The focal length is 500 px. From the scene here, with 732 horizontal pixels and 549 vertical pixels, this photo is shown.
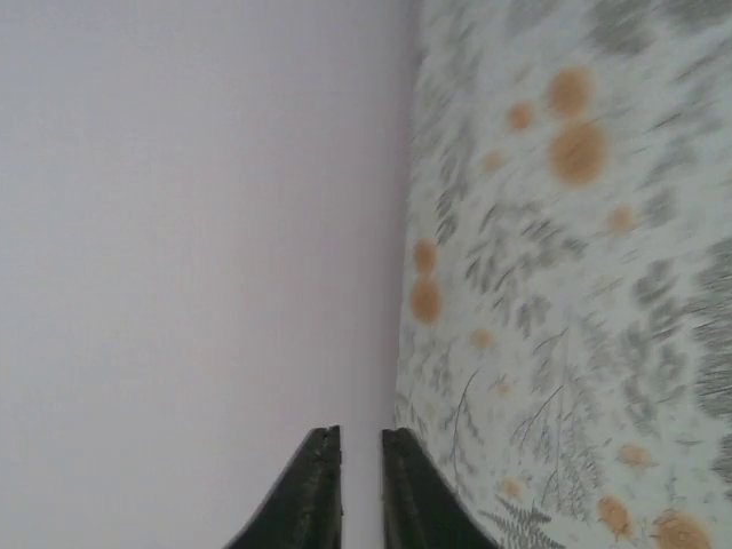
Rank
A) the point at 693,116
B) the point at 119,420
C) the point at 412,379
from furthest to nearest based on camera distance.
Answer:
1. the point at 412,379
2. the point at 119,420
3. the point at 693,116

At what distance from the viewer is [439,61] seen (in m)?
0.414

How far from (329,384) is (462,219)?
0.614 feet

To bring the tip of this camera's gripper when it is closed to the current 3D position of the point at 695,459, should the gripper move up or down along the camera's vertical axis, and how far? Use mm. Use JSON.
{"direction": "down", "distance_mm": 69}

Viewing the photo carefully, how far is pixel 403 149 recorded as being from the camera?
0.448 m

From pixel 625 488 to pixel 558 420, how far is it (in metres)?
0.055

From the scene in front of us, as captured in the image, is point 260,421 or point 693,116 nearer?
point 693,116

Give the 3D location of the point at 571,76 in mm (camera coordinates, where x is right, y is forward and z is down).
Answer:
(133, 323, -129)

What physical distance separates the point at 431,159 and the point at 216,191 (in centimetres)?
18.6

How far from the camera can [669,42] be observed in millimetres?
276

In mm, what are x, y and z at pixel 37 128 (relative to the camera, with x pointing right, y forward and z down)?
(-189, 276, -84)

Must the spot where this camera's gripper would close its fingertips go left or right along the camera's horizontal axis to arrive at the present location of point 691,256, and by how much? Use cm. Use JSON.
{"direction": "right", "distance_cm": 18.0}

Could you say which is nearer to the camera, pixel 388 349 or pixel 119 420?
pixel 119 420

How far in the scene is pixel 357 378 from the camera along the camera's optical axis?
465 mm

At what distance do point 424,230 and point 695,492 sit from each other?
263 millimetres

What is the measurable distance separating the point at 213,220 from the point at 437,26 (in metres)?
0.246

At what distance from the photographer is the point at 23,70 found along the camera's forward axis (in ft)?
0.876

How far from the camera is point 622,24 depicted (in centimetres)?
29.5

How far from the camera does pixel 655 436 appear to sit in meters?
0.296

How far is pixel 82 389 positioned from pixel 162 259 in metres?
0.099

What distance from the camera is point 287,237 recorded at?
0.391m

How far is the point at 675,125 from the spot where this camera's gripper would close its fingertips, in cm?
27.7

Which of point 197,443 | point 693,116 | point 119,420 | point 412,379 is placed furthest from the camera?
point 412,379

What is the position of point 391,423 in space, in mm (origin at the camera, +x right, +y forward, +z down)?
(26, 507, 152)

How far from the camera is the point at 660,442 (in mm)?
294

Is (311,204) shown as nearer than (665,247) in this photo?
No

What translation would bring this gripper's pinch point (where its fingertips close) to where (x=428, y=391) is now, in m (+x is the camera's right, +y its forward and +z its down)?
(0.057, 0.356, 0.072)
